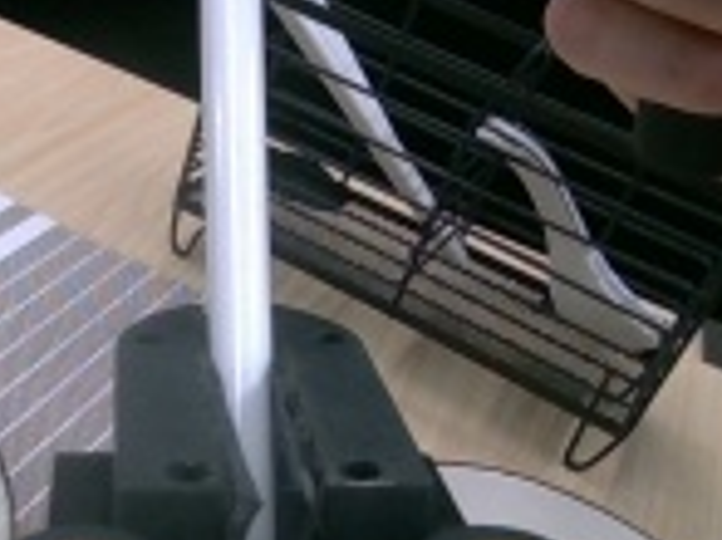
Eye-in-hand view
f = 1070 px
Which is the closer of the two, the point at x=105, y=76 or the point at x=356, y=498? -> the point at x=356, y=498
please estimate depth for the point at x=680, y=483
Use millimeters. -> 458 millimeters
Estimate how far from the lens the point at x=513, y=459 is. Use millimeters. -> 428 millimeters
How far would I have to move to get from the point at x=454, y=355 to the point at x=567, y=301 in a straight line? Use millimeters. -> 63 millimeters
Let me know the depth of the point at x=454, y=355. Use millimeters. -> 480 millimeters
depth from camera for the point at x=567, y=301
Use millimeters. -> 437 millimeters
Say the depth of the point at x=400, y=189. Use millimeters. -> 467 millimeters
